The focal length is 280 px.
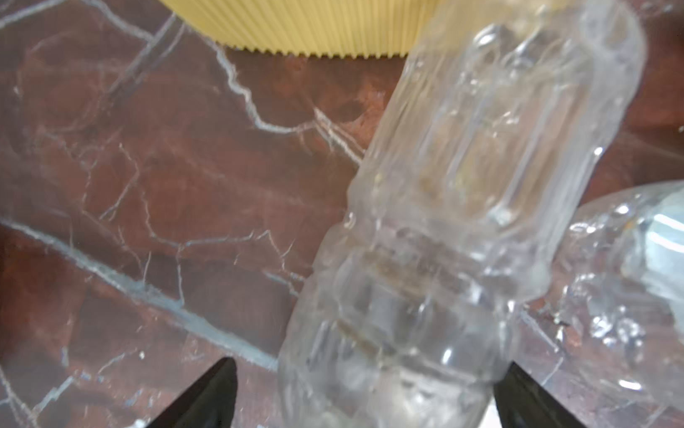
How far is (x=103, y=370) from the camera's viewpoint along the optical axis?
142 mm

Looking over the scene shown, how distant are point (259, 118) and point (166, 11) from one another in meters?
0.07

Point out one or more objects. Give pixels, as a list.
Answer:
- clear unlabelled bottle (464, 172)

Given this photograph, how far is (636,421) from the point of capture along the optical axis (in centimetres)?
10.4

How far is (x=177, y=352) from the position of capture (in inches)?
5.37

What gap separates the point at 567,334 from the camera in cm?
10.9

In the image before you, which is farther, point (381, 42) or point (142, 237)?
point (142, 237)

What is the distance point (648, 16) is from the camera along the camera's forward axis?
0.11 meters

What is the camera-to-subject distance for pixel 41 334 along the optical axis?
0.15m

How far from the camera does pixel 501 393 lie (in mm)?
83

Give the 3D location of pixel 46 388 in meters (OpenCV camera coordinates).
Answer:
(-0.141, 0.078, 0.147)

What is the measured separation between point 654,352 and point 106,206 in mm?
217

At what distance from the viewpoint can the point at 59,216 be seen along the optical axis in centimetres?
14.8

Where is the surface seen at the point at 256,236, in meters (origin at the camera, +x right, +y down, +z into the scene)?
(-0.038, 0.010, 0.132)

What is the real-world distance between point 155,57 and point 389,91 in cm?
11.3

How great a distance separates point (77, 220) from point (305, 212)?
112mm

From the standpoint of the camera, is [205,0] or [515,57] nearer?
[515,57]

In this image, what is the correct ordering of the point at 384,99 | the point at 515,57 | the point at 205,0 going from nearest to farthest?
the point at 515,57 → the point at 205,0 → the point at 384,99
